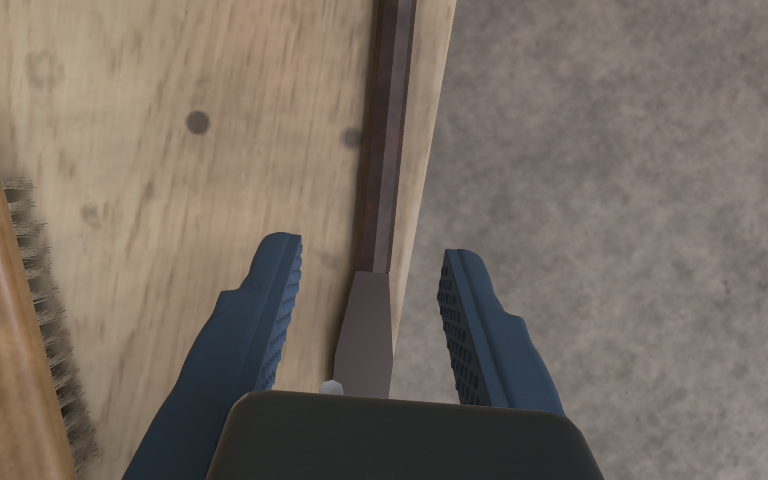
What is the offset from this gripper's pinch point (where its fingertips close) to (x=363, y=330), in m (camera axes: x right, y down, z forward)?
(-0.004, 0.027, 0.050)

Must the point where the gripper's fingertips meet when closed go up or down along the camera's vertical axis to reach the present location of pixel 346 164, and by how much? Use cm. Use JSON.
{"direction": "up", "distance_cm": 3.8}

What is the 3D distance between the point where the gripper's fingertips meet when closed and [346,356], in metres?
0.065

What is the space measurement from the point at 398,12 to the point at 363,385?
5.60 inches

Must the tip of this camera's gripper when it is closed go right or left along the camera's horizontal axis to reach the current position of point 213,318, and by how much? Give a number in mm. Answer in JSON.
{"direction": "left", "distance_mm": 32}

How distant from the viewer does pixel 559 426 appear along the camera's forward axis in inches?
1.91

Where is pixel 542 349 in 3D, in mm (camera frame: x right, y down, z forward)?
(331, 229, 1171)

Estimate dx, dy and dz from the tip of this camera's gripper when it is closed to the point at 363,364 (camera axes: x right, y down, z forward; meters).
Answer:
(-0.004, 0.041, 0.052)

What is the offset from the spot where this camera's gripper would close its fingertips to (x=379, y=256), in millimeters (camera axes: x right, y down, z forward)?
(2, -2, 45)

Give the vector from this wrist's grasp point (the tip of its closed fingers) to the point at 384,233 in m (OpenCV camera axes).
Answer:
(0.004, -0.010, 0.045)

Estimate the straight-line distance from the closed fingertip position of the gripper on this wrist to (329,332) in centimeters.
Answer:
7.0

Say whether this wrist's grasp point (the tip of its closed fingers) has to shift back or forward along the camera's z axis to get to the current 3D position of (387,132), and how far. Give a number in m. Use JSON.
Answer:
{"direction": "forward", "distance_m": 0.040}

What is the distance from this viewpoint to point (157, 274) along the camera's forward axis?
224 mm

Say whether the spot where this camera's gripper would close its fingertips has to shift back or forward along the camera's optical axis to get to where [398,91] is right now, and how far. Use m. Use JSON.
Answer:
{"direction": "forward", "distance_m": 0.039}

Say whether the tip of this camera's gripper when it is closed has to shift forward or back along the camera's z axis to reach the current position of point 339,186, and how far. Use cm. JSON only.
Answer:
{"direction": "forward", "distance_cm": 5.5}

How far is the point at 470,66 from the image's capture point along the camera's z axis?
110.4 cm

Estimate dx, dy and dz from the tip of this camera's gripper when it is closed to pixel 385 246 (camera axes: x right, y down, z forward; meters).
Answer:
(0.004, -0.005, 0.045)

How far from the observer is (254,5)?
215mm
